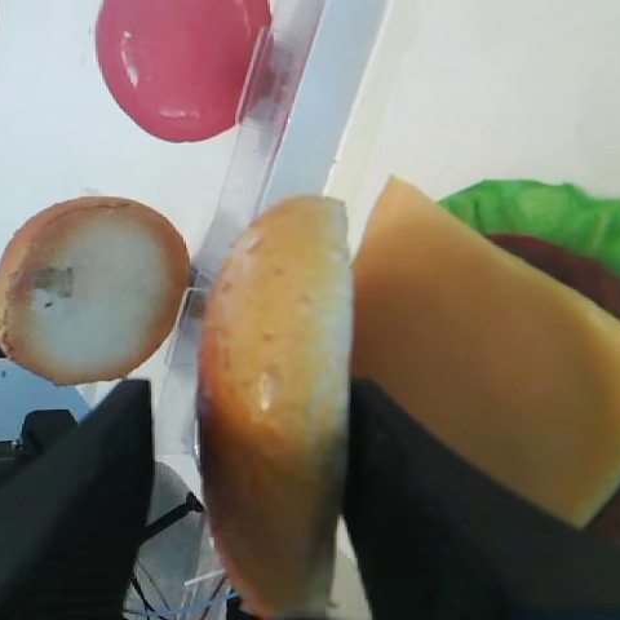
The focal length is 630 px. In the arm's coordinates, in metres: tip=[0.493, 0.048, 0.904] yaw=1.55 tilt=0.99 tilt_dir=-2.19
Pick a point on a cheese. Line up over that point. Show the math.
Cheese: at (517, 371)
Where the gripper would land: (244, 419)
Gap right in the image ~ 0.022 m
Gap up in the image ~ 0.009 m
Image right, in the arm's axes = (cos(yaw), sin(yaw)) = (cos(1.55), sin(1.55)) = (0.021, 1.000)
Image up, in the arm's axes = (-sin(yaw), cos(yaw)) = (-1.000, 0.021)
Move = gap right * image right + gap up * image up = 0.022 * (0.021, 1.000) + 0.009 * (-1.000, 0.021) = (-0.009, 0.022) m
Target = tip + move = (0.493, 0.048) + (-0.009, 0.022) = (0.484, 0.070) m
Length of the move = sqrt((-0.009)**2 + 0.022**2) = 0.024 m
Lined up before moving (within 0.02 m)? 0.024 >= 0.02, so no
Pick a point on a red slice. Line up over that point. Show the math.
Red slice: at (175, 57)
Where the gripper would land: (244, 419)
Gap right in the image ~ -0.117 m
Gap up in the image ~ 0.136 m
Image right, in the arm's axes = (cos(yaw), sin(yaw)) = (cos(1.55), sin(1.55)) = (0.021, 1.000)
Image up, in the arm's axes = (-sin(yaw), cos(yaw)) = (-1.000, 0.021)
Move = gap right * image right + gap up * image up = -0.117 * (0.021, 1.000) + 0.136 * (-1.000, 0.021) = (-0.138, -0.114) m
Target = tip + move = (0.493, 0.048) + (-0.138, -0.114) = (0.355, -0.066) m
Length of the move = sqrt((-0.138)**2 + (-0.114)**2) = 0.179 m
Lined up before moving (within 0.02 m)? 0.179 >= 0.02, so no
